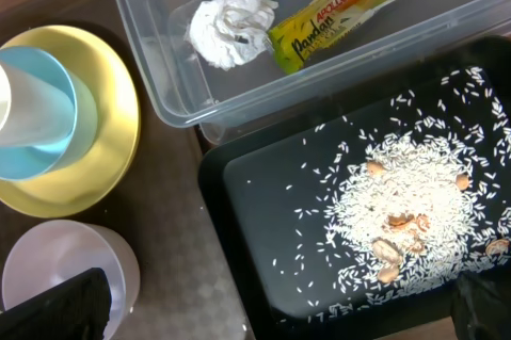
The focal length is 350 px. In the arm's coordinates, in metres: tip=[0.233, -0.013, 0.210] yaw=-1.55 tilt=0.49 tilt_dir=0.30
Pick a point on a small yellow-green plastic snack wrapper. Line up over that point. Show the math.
Small yellow-green plastic snack wrapper: at (338, 21)
Spot straight below the gripper: (313, 222)
Error right in the image ≈ 0.023 m
Error up in the image ≈ 0.171 m
Image right, in the arm's axes = (cos(yaw), sin(yaw)) = (cos(-1.55), sin(-1.55)) = (0.021, -1.000)
Image up, in the arm's axes = (-sin(yaw), cos(yaw)) = (1.000, 0.021)
Move = error right × image right + error up × image up = 0.023 × (0.021, -1.000) + 0.171 × (1.000, 0.021) = (0.171, -0.019) m
Goal = tip + move = (0.233, -0.013) + (0.171, -0.019) = (0.404, -0.032) m
Length of the move = √(0.171² + (-0.019)²) = 0.172 m
Lined up already (within 0.02 m)? 0.172 ≥ 0.02, so no
